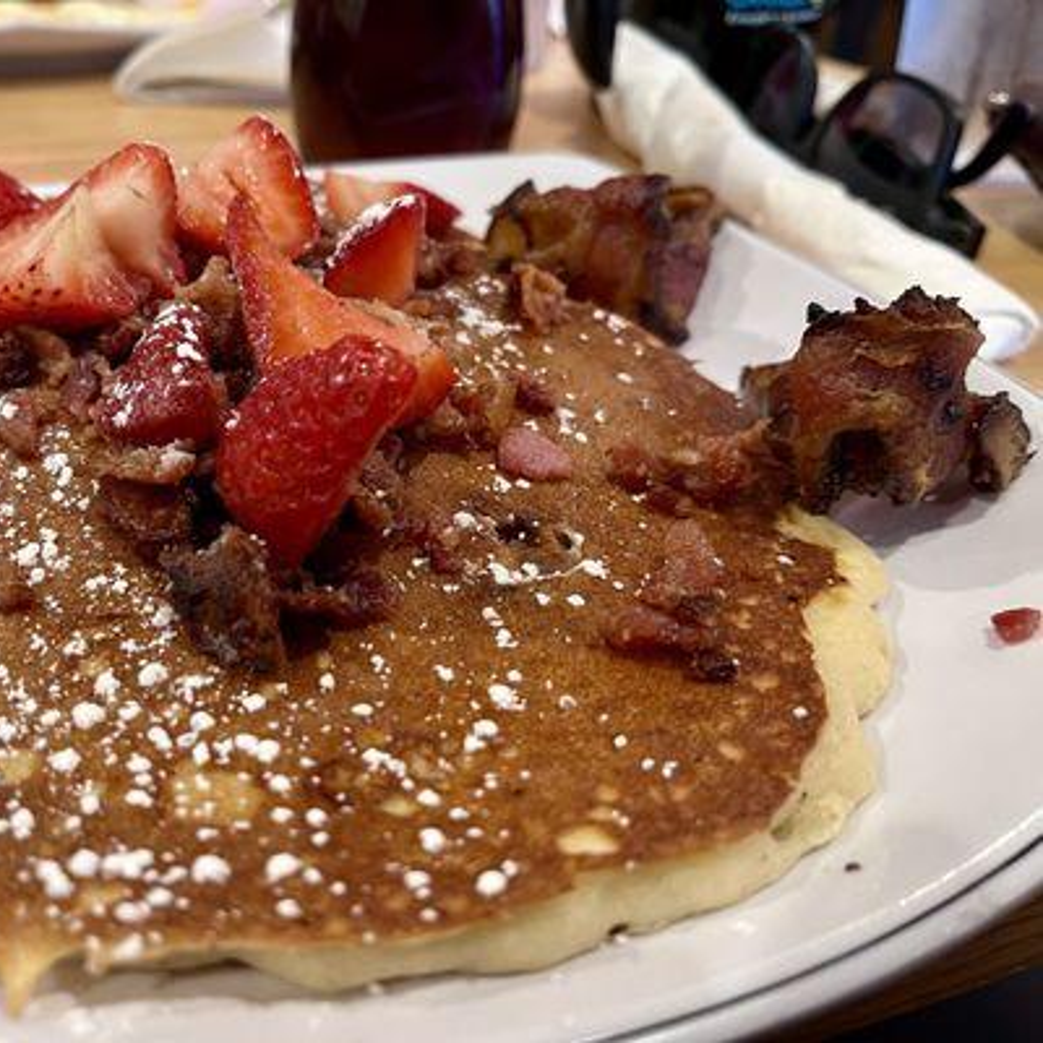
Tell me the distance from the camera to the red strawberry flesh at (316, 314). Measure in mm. 322 millimeters
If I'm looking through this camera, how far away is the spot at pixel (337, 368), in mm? 295 millimeters
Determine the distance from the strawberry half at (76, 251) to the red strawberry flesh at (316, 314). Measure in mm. 50 millimeters
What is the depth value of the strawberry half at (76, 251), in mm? 348 millimeters
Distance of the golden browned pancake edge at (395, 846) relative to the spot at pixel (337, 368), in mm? 69 millimeters
